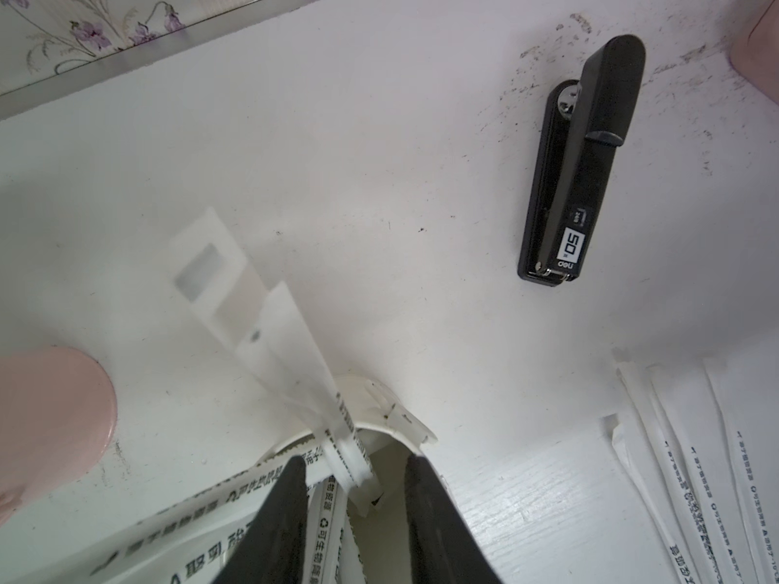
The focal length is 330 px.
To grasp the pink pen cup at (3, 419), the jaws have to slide left.
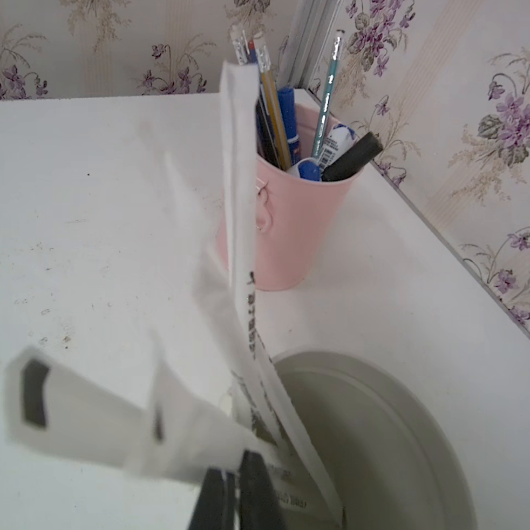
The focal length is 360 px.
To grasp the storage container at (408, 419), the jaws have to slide right.
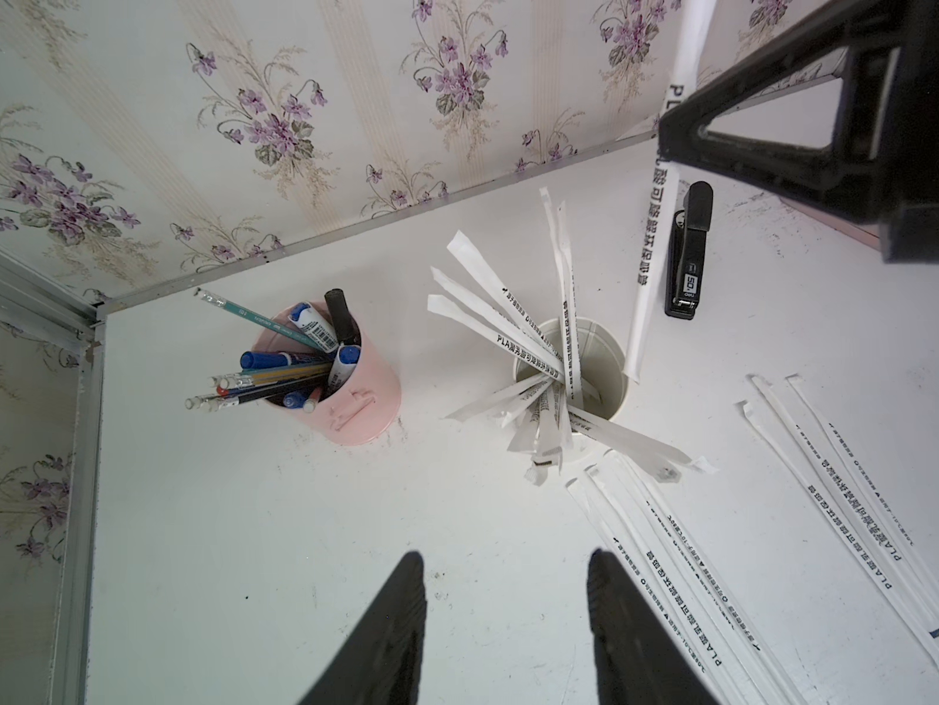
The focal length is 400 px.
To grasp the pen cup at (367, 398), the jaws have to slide left.
